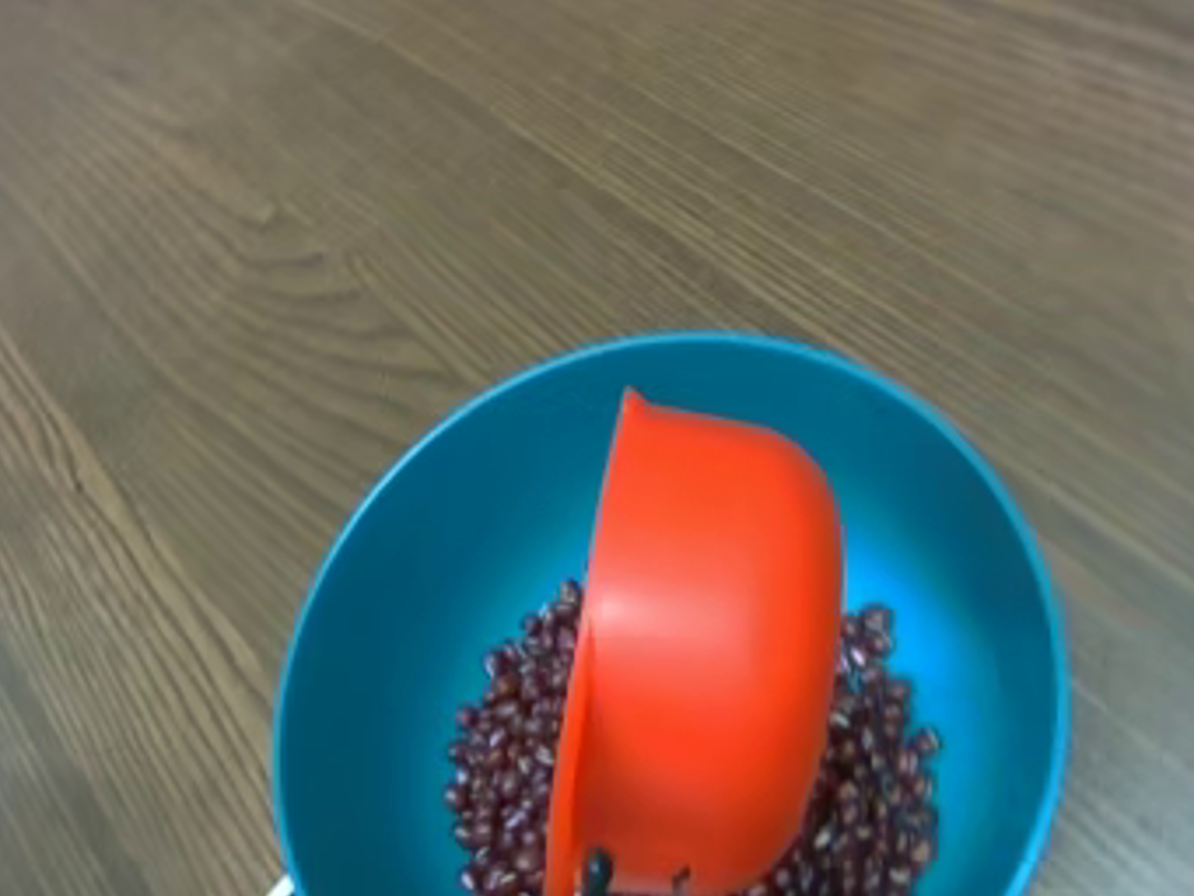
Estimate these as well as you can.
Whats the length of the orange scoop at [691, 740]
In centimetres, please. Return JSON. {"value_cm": 5.6}
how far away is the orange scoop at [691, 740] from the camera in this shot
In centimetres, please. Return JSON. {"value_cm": 12.1}
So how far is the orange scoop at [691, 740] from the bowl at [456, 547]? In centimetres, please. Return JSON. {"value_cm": 18.0}
